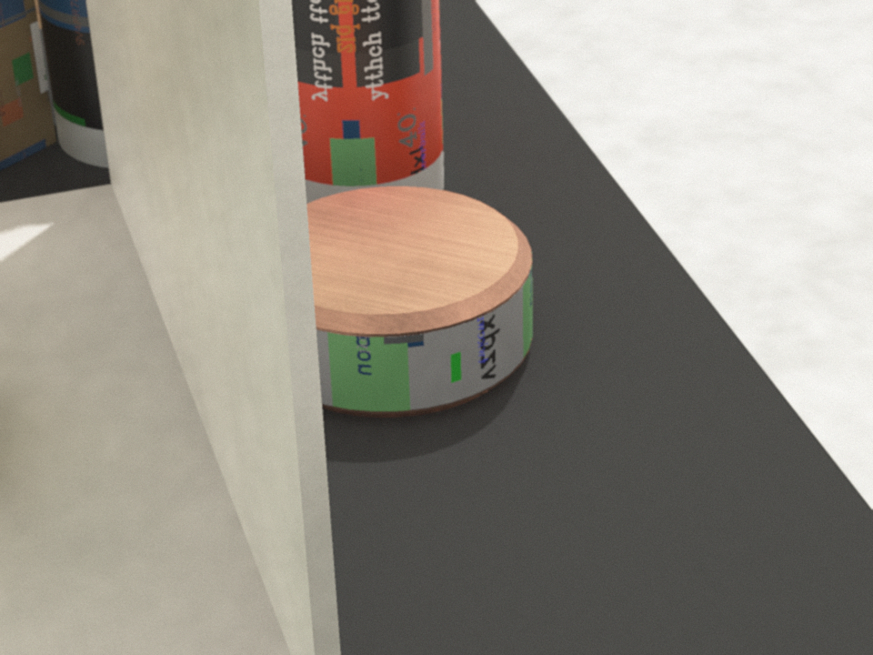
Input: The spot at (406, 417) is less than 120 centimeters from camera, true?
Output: Yes
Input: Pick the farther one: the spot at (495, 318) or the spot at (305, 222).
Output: The spot at (495, 318)
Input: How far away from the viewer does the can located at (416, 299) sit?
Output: Roughly 52.6 centimeters
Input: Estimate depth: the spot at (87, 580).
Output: Roughly 47.0 centimeters
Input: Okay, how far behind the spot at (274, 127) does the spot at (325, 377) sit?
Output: Roughly 18.9 centimeters
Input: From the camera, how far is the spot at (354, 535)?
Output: Roughly 49.2 centimeters
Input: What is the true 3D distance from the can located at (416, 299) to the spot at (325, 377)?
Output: Roughly 3.4 centimeters
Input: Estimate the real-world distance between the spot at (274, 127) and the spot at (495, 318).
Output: Roughly 19.8 centimeters
